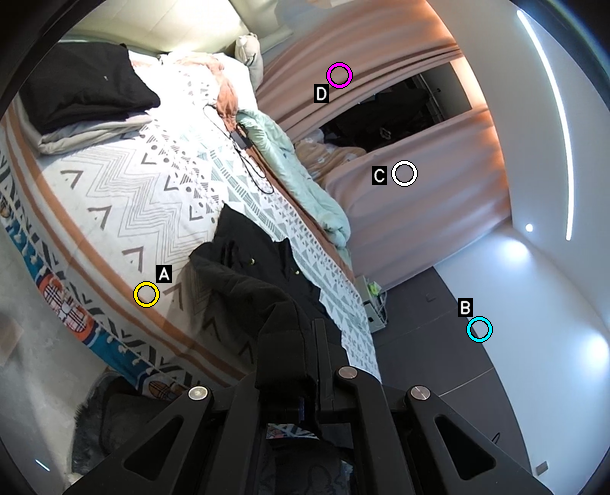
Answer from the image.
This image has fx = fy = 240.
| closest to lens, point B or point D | point D |
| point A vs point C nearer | point A |
